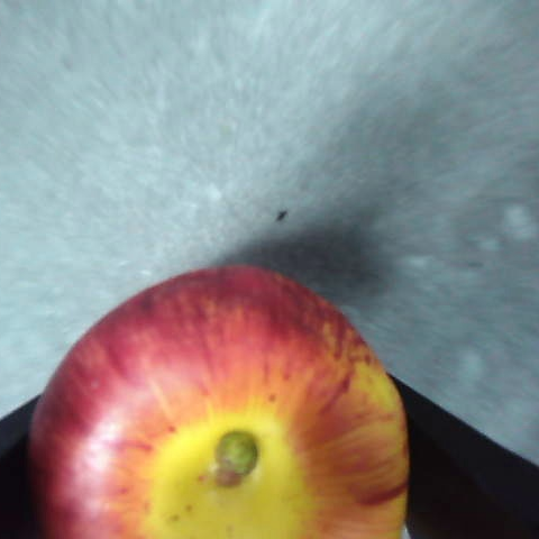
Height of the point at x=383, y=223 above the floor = 0.0 centimeters
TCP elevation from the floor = 2.6 centimeters
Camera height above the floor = 14.7 centimeters
